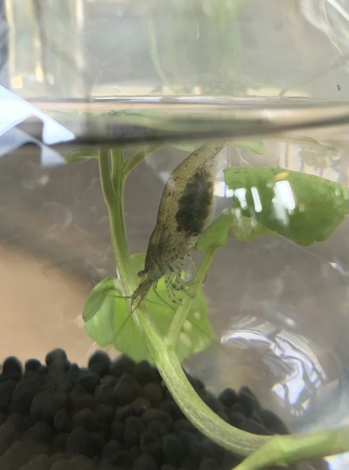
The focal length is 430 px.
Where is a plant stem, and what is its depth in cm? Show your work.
Pixel: (188, 299)
Endpoints: (167, 347), (214, 247)
Apparent size = √((214 - 167)² + (347 - 247)²) = 110 px
True size ≈ 1.4 cm
Depth = focal length · true size / apparent size = 430 · 1.4 / 110 = 5.5 cm
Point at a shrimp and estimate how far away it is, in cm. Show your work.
Pixel: (180, 220)
Endpoints: (135, 306), (211, 143)
Apparent size = √((211 - 135)² + (306 - 143)²) = 180 px
True size ≈ 2.5 cm
Depth = focal length · true size / apparent size = 430 · 2.5 / 180 = 6.0 cm
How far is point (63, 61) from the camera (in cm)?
8.0
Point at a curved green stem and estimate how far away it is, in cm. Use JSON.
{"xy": [139, 158], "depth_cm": 5.9}
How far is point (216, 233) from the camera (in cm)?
5.0
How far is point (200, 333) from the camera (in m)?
0.061
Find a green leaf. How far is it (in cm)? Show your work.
Pixel: (160, 313)
Endpoints: (85, 321), (211, 328)
Apparent size = √((211 - 85)² + (328 - 321)²) = 126 px
True size ≈ 1.8 cm
Depth = focal length · true size / apparent size = 430 · 1.8 / 126 = 6.1 cm
